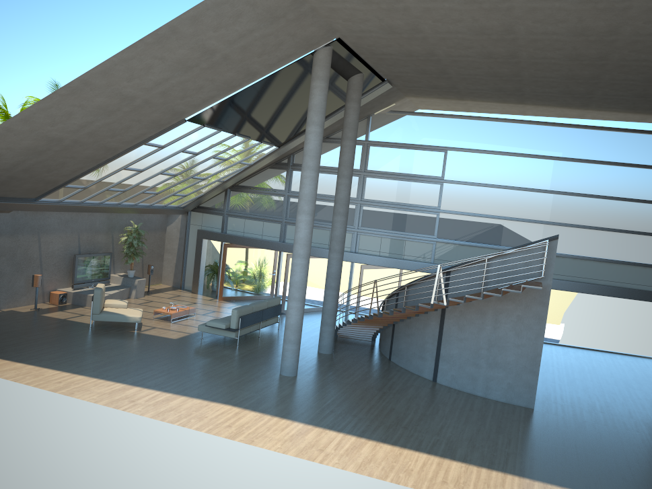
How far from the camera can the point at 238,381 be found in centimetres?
1203

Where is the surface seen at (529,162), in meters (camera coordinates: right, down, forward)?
(5.88, -2.38, 17.28)

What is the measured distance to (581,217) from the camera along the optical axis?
56.1 ft

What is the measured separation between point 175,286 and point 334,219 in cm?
960

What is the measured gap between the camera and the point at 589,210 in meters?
17.1

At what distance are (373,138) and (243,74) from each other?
7.00 m

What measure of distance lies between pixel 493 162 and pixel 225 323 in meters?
9.03

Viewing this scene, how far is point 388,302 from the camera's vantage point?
608 inches

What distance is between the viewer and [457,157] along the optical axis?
17693 mm

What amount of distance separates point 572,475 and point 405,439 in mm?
2625

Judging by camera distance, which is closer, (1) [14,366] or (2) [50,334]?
(1) [14,366]

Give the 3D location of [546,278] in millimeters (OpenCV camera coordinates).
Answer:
(4493, 699, 12129)

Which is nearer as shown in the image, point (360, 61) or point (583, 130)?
point (360, 61)

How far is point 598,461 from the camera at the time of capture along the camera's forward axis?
32.5 feet

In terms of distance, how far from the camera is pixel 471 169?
17.6 meters

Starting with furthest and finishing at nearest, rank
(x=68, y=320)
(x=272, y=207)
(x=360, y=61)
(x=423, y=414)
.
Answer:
(x=272, y=207), (x=68, y=320), (x=360, y=61), (x=423, y=414)

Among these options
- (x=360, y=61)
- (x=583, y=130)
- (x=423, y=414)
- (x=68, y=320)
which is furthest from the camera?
(x=583, y=130)

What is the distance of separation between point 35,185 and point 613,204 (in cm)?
1525

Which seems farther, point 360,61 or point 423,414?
point 360,61

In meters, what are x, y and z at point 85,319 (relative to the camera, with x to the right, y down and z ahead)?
(-6.34, 1.97, 15.75)

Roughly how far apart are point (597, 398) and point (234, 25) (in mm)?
11139

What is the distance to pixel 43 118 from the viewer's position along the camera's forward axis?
1090cm

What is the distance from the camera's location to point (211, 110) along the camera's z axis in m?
13.3
